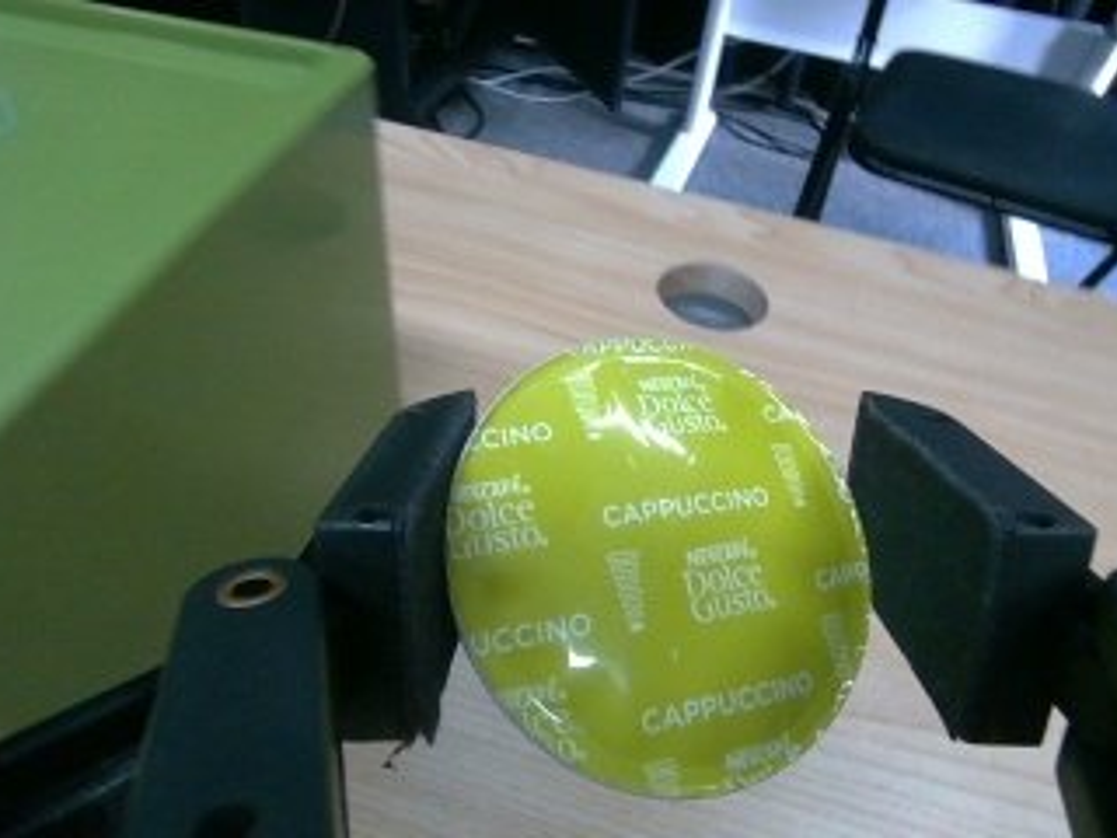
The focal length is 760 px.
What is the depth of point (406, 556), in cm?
6.8
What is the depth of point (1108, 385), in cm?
32.3
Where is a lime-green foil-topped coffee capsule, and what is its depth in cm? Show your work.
Position in the image: (657, 563)
Edge pixels: (657, 343), (657, 794)
Apparent span = 794 − 343 = 451 px
Actual span ≈ 4.8 cm
Distance = focal length × actual span / apparent span = 760 × 4.8 / 451 = 8.1 cm
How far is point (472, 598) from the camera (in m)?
0.08
